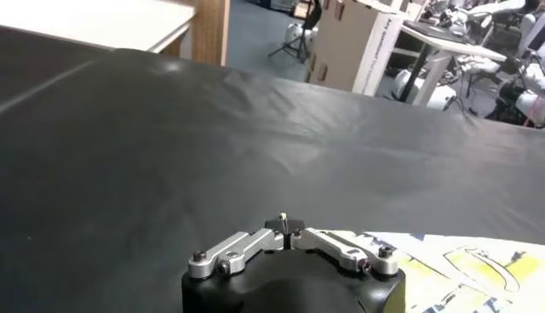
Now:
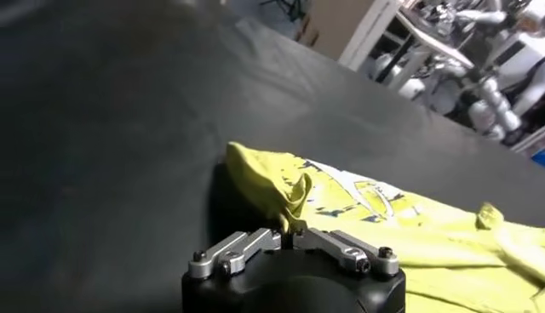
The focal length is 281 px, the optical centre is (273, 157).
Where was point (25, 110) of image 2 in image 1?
out of view
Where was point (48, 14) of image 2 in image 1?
out of view
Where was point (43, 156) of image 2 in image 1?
out of view
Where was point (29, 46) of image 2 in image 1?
out of view
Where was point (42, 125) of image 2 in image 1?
out of view
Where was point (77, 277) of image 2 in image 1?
out of view
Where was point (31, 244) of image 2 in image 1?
out of view
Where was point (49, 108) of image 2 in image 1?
out of view
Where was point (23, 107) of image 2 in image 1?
out of view
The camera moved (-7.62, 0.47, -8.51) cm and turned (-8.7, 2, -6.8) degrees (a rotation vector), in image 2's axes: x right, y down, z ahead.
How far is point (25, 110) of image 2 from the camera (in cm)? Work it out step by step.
Match in image 1: out of view, so can't triangulate
Estimated depth ≈ 26.8 cm
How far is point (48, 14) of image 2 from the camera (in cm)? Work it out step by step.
Match in image 1: out of view, so can't triangulate
Estimated depth ≈ 38.3 cm
